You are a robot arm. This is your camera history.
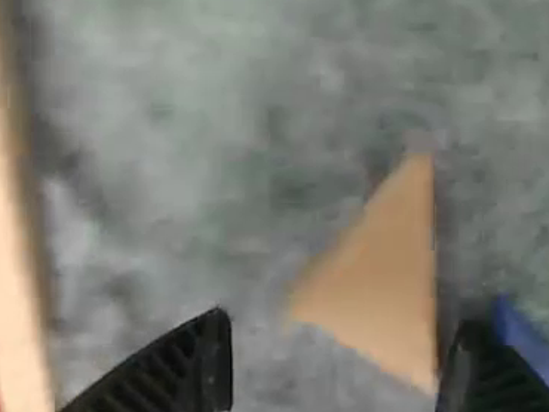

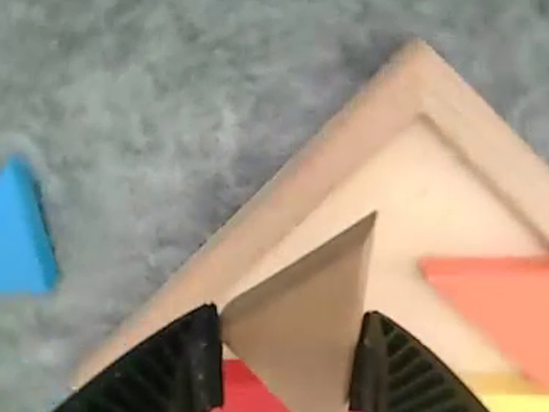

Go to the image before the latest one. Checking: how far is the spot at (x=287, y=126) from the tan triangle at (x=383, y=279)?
I get 3 cm.
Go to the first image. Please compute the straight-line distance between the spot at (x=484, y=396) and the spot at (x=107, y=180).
The distance is about 7 cm.
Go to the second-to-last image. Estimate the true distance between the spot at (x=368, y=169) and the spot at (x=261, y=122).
About 2 cm apart.
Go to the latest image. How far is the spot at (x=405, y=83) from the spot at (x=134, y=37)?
I'd say 6 cm.
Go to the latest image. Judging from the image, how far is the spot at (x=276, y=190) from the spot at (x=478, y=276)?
I'd say 5 cm.
